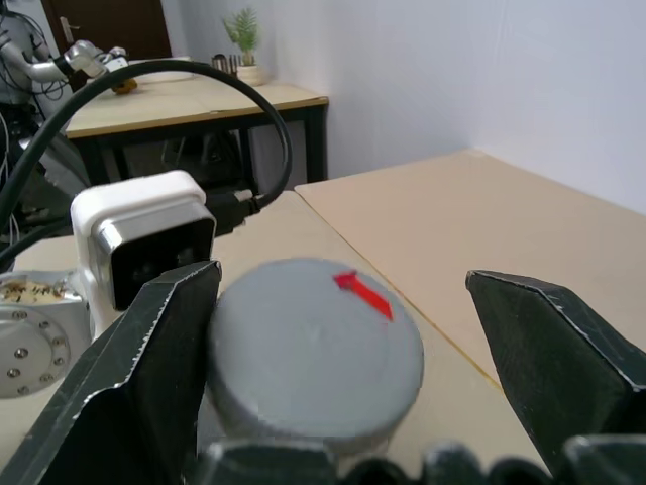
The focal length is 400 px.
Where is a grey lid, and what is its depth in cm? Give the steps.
Pixel: (308, 363)
Edges: (209, 339), (422, 362)
Span in the image = √((422 − 209)² + (362 − 339)²) = 214 px
Actual span ≈ 4.5 cm
Distance = focal length × actual span ÷ span in the image = 400 × 4.5 ÷ 214 = 8.4 cm
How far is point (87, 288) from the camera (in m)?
0.170
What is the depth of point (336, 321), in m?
0.088
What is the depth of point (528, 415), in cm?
7.7
